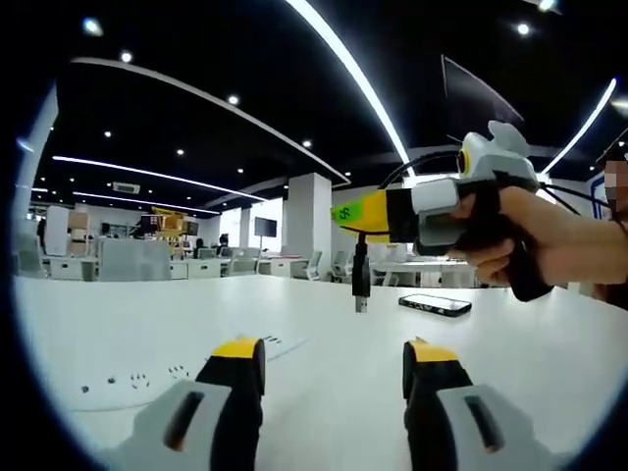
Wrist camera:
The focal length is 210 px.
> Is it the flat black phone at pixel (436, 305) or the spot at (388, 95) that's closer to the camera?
The flat black phone at pixel (436, 305).
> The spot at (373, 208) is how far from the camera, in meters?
Roughly 0.152 m.
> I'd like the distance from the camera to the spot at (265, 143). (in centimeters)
Roughly 346.9 cm.
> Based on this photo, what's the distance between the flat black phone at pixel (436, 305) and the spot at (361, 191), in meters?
Roughly 5.406 m.
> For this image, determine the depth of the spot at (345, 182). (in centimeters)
Roughly 525.1 cm.
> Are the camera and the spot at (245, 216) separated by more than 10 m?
Nope.
